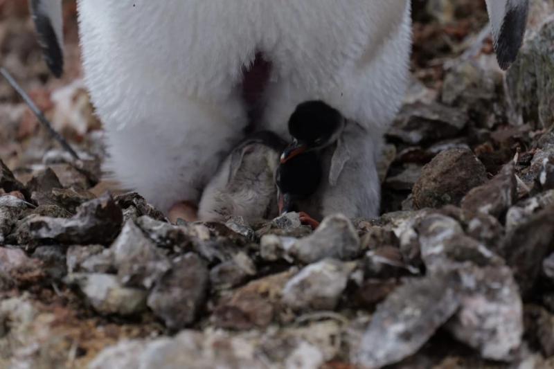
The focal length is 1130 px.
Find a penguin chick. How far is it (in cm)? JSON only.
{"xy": [244, 182], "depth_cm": 102.6}
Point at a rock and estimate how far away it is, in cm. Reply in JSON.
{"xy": [406, 320], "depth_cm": 72.2}
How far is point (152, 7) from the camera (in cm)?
92.1
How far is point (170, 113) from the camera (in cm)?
98.9
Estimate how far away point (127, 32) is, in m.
0.953
